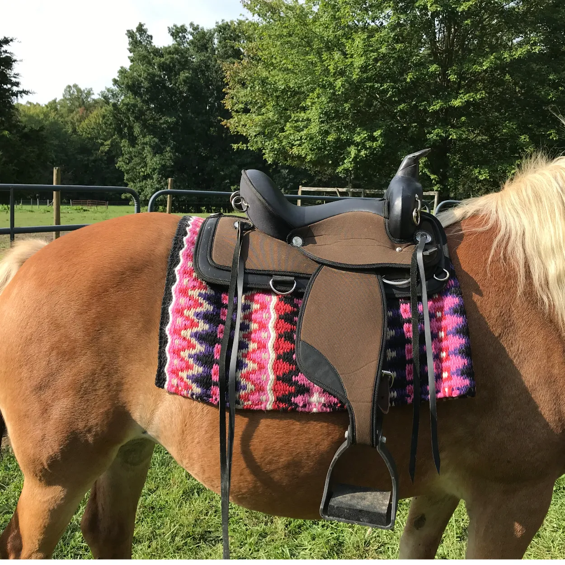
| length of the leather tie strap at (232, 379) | 0.81 metres |
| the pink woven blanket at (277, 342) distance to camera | 1.50 metres |
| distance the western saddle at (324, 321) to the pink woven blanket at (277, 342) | 0.13 metres |
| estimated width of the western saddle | 0.56 metres |
